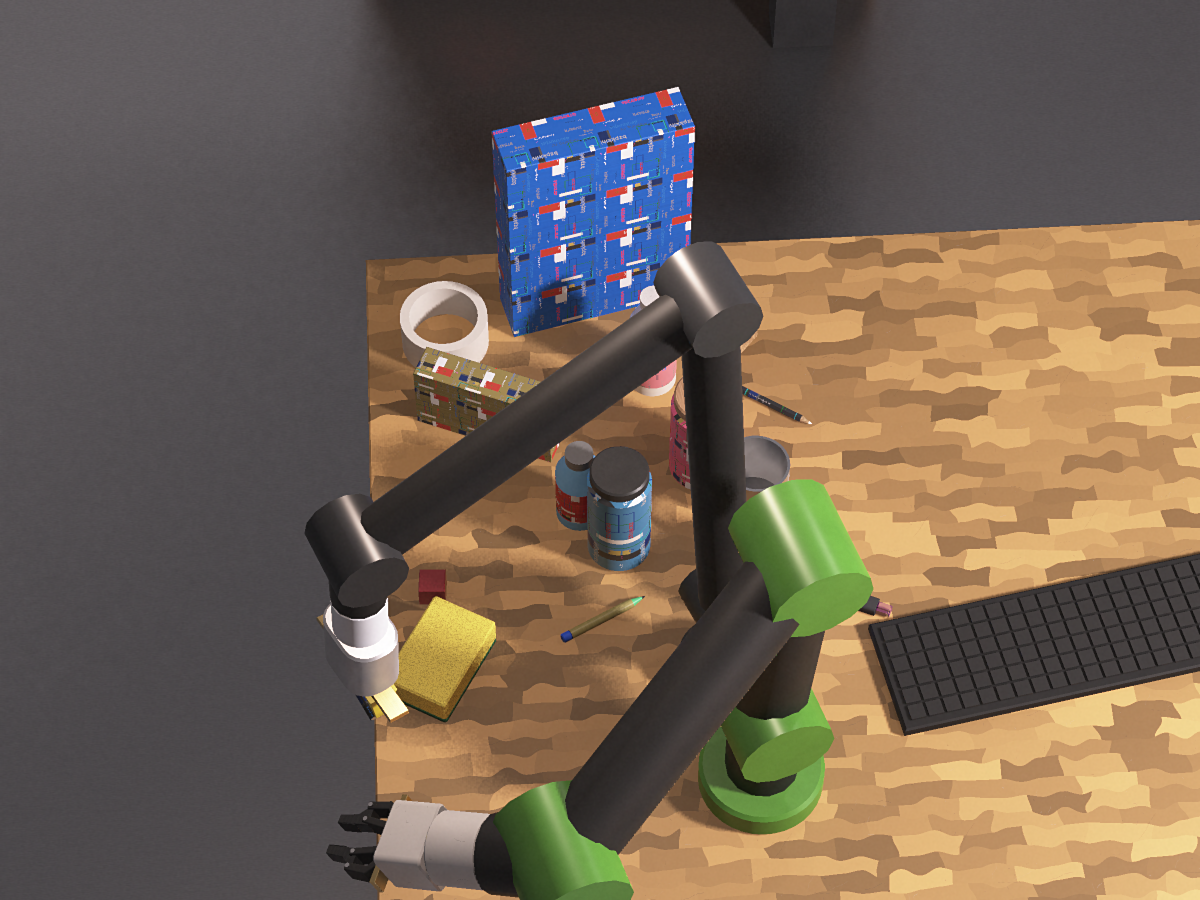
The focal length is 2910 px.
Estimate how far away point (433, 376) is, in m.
3.120
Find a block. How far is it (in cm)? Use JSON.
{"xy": [431, 585], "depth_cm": 305.0}
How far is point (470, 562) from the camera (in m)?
3.098
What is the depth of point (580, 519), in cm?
310.1
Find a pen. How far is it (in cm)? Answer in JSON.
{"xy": [600, 619], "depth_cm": 304.8}
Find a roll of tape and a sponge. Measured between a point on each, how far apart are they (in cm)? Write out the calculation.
Roll of tape: at (441, 304), depth ≈ 326.4 cm
Sponge: at (442, 658), depth ≈ 299.1 cm
Offset across the image ≈ 37.8 cm
Depth offset = 326.4 - 299.1 = 27.3 cm
Total distance = √(offset across the image² + depth offset²) = √(37.8² + 27.3²) = 46.6 cm
